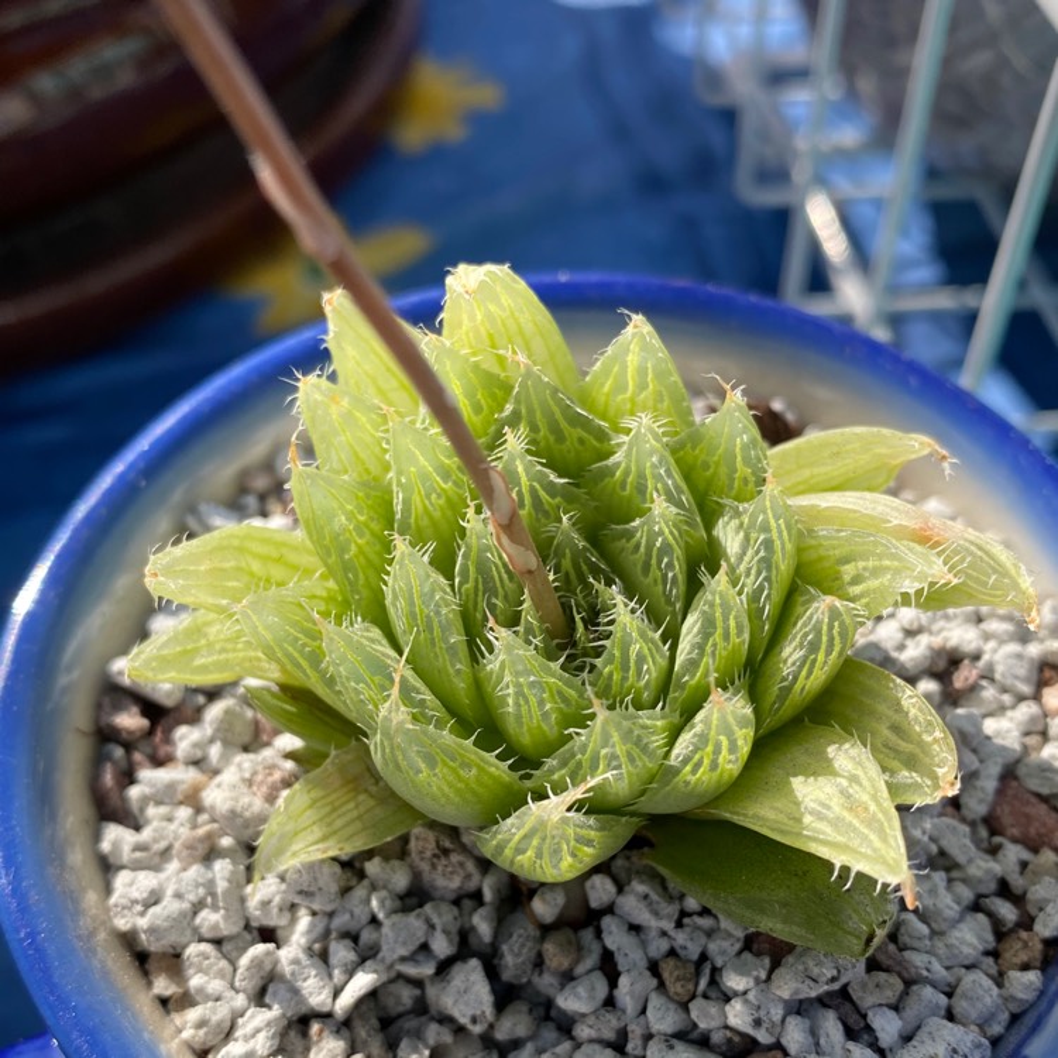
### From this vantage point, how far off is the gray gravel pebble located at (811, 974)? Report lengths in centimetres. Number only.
15

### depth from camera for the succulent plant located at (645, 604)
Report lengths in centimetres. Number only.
15

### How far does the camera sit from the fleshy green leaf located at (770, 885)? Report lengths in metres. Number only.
0.15

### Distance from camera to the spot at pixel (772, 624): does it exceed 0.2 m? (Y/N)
N.

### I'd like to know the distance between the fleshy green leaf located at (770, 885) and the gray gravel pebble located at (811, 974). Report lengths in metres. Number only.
0.01

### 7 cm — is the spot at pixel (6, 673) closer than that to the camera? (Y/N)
N.

